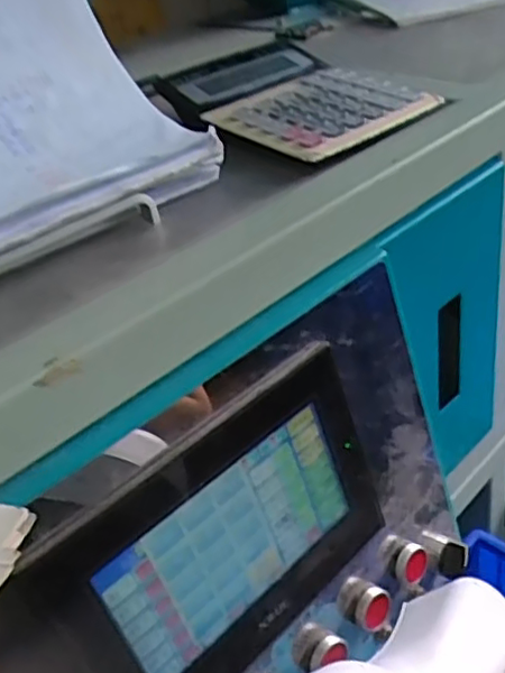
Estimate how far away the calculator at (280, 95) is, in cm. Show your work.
Edge pixels: (153, 80), (443, 103)
Real size ≈ 22.6 cm
Apparent size = √((443 - 153)² + (103 - 80)²) = 291 px
Focal length ≈ 690 px
Depth = focal length × real size / apparent size = 690 × 22.6 / 291 = 53.6 cm
